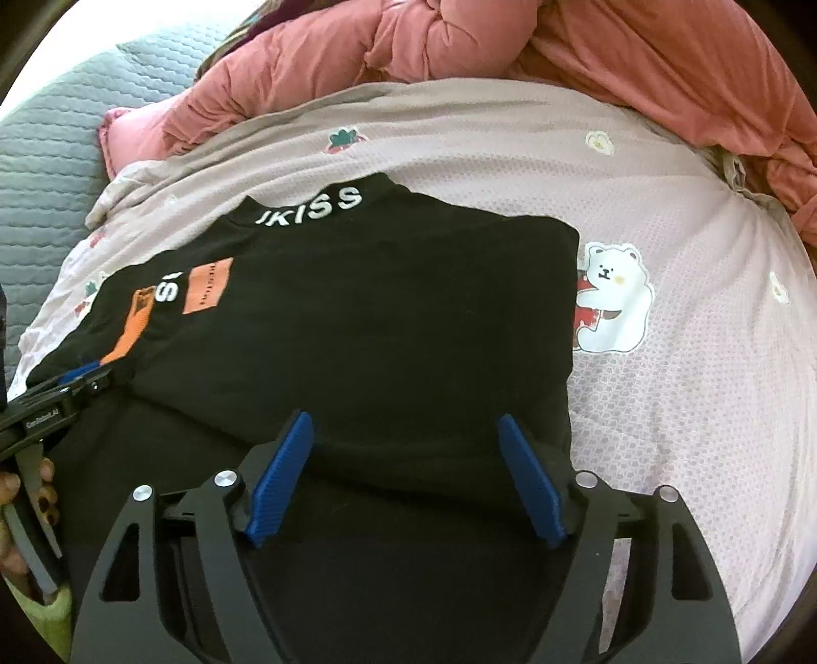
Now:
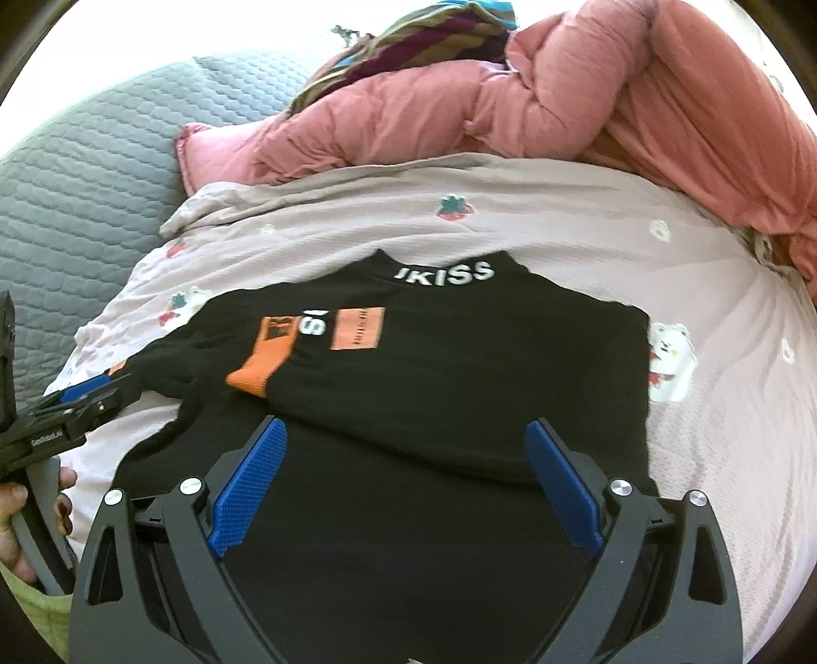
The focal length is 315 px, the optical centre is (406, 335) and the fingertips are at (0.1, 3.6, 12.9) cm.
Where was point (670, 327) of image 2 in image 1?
[612, 248]
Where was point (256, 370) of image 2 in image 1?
[121, 350]
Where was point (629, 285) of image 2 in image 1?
[553, 199]
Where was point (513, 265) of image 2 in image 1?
[388, 186]
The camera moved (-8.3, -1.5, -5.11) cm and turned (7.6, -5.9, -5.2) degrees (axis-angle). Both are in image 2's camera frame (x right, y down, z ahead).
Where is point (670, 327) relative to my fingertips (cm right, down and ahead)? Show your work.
Match in image 1: (612, 248)
Lens distortion: too large to triangulate
Depth: about 21.2 cm
Right of the camera: about 24.2 cm
Down from the camera: about -0.7 cm
From the fingertips = (right, down, depth) - fingertips = (24.2, -0.7, 21.2) - (0.1, 3.6, 12.9) = (24.1, -4.3, 8.3) cm
Between the fingers? no
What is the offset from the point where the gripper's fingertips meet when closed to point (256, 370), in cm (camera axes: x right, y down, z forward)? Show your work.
Match in image 1: (121, 350)
Lens distortion: too large to triangulate
Depth: about 24.4 cm
Right of the camera: about -12.7 cm
Down from the camera: about 2.9 cm
From the fingertips = (right, down, depth) - fingertips = (-12.7, 2.9, 24.4) - (0.1, 3.6, 12.9) = (-12.8, -0.7, 11.5) cm
Between the fingers? no
